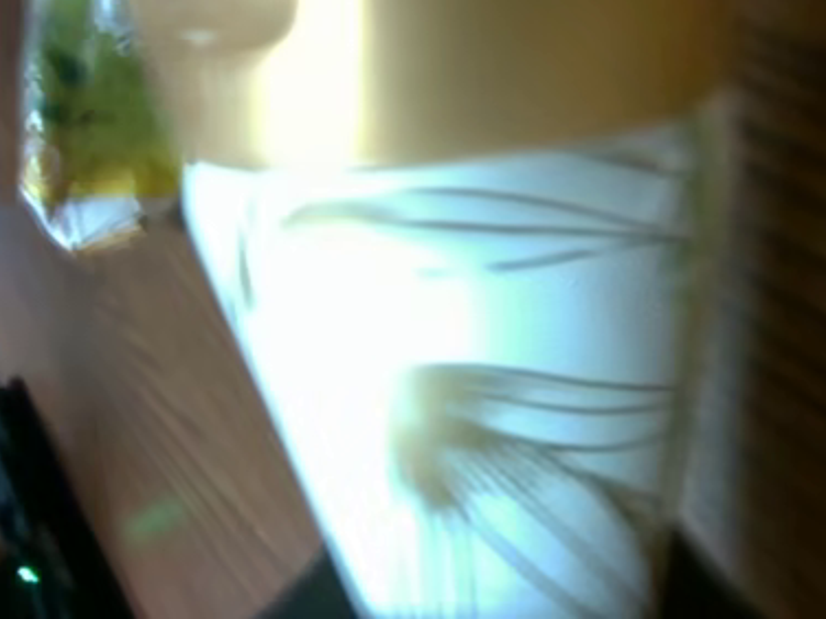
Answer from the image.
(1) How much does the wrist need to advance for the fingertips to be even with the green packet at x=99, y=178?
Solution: About 14.8 centimetres
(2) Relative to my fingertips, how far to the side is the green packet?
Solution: Left 13.8 centimetres
